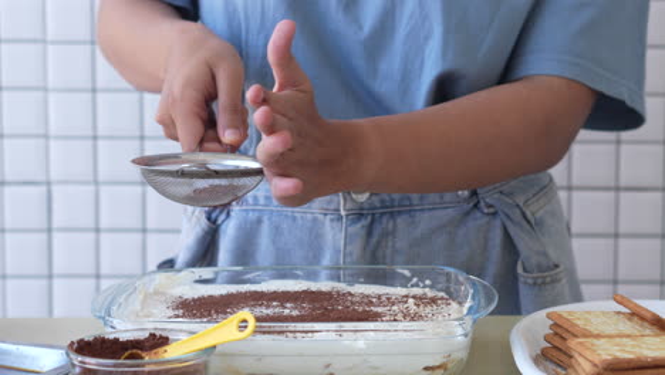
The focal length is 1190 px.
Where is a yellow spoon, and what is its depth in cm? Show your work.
Position in the image: (202, 338)
Edges: (121, 358), (255, 321)
Size in pixels = sqrt((255 - 121)^2 + (358 - 321)^2) = 139 px
True size ≈ 9.8 cm
Distance = focal length * true size / size in pixels = 1190 * 9.8 / 139 = 83.9 cm
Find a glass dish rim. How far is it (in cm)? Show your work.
Position in the image: (323, 324)
Edges: (95, 299), (496, 301)
Size in pixels = sqrt((496 - 95)^2 + (301 - 299)^2) = 401 px
True size ≈ 30.4 cm
Distance = focal length * true size / size in pixels = 1190 * 30.4 / 401 = 90.2 cm
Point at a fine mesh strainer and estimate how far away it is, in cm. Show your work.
Position in the image: (201, 176)
Edges: (141, 174), (260, 179)
Size in pixels = sqrt((260 - 141)^2 + (179 - 174)^2) = 119 px
True size ≈ 10.2 cm
Distance = focal length * true size / size in pixels = 1190 * 10.2 / 119 = 102.0 cm
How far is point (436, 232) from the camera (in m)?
1.185
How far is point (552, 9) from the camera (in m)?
1.173
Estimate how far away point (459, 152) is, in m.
1.097
